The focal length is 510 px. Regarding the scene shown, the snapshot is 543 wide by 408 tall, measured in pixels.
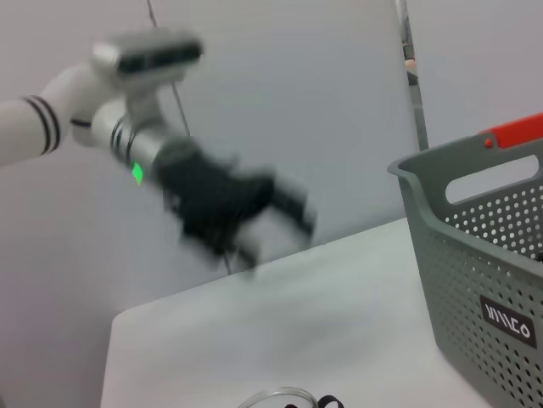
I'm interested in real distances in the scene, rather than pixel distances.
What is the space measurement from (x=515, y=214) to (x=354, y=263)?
0.275m

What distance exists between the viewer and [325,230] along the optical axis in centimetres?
91.1

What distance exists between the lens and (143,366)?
0.654m

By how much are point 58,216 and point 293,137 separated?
0.393 m

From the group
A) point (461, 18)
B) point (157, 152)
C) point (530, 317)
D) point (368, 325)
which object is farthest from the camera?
point (461, 18)

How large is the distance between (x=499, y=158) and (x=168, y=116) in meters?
0.494

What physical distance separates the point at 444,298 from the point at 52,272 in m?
0.621

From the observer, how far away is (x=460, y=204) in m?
0.535

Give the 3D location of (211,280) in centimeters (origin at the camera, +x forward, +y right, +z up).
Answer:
(87.6, -11.1, -12.7)

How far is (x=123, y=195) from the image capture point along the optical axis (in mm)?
821

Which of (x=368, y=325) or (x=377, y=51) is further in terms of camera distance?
(x=377, y=51)

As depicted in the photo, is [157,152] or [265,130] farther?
[265,130]

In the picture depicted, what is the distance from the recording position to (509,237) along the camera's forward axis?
1.823 feet

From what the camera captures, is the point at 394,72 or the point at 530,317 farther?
the point at 394,72

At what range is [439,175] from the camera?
52.1cm

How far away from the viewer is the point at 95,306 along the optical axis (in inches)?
33.28

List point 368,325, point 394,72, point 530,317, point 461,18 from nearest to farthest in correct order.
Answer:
point 530,317 < point 368,325 < point 461,18 < point 394,72

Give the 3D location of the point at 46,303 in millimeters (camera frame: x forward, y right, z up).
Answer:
(825, -367, -155)

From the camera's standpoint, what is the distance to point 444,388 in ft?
1.541

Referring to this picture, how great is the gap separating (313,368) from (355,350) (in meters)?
0.051

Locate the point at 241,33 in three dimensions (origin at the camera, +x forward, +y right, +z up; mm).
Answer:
(806, -55, 268)

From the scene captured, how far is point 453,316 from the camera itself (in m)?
0.442

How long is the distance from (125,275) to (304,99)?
0.414 m
